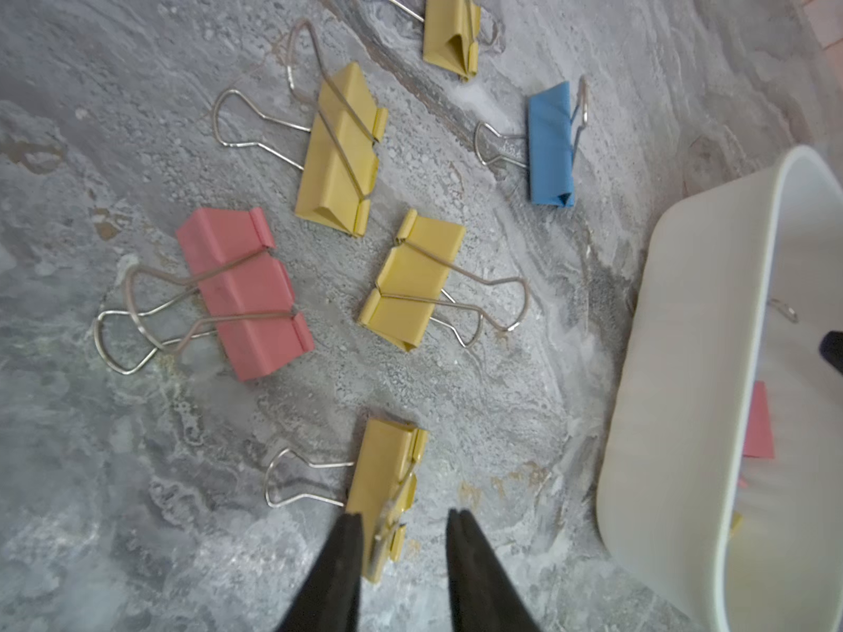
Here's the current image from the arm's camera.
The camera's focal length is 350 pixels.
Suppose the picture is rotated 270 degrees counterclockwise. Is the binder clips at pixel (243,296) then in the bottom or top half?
top
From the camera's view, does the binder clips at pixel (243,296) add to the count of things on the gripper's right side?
no
